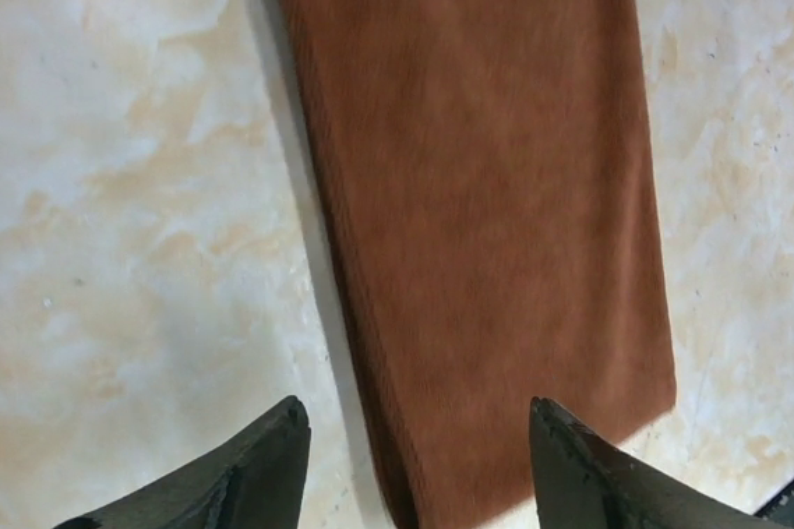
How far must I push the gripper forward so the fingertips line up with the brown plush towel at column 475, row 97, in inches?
Approximately 5.0 inches.
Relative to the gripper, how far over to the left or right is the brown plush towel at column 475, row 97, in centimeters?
Right by 2.1 centimeters.
